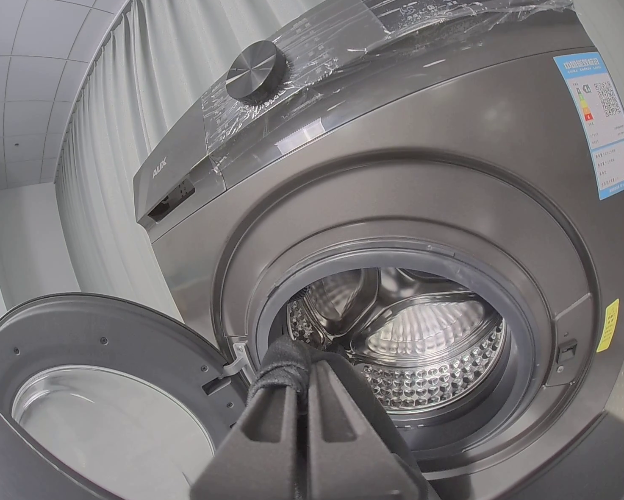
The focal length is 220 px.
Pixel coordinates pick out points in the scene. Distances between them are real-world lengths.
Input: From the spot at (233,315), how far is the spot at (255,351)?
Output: 58mm
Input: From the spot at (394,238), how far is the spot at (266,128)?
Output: 143mm
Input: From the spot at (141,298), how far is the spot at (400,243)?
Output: 1833mm
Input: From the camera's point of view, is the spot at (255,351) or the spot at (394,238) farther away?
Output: the spot at (255,351)
